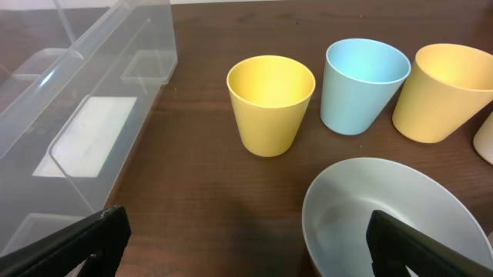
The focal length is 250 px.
<question>Taking the container at (88,58) as the fixed target, in which direction, right or left, must the white bowl at (363,185) travel within the frame?</question>
<answer>Left.</answer>
<question>The white bowl at (363,185) doesn't move. Which direction in the frame, up or down, does the container at (88,58) have to travel to reach it?</question>
<answer>Down.</answer>
